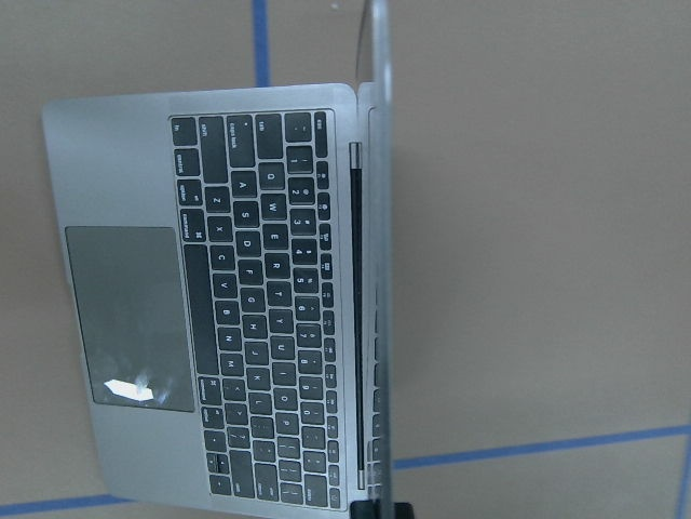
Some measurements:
**Question:** Work out how far point 192,311 is from the camera's viewpoint. Use mm. No need to be exact. Spell it out.
**Answer:** three hundred fifty-eight millimetres

**Question:** At what distance from the camera does point 465,41 appear? Use mm. No need to be exact. Spell it out.
**Answer:** three hundred sixty-six millimetres

**Question:** Find the distance between point 348,353 and the camera. Use mm. No need to be exact. Spell it out.
**Answer:** three hundred forty-five millimetres

